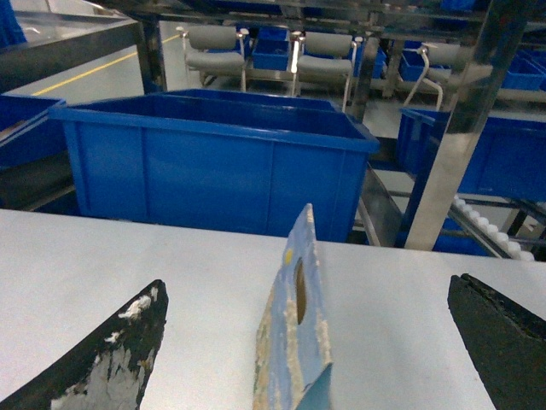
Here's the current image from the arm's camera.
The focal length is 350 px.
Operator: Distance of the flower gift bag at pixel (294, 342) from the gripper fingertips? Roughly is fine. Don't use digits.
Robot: ten centimetres
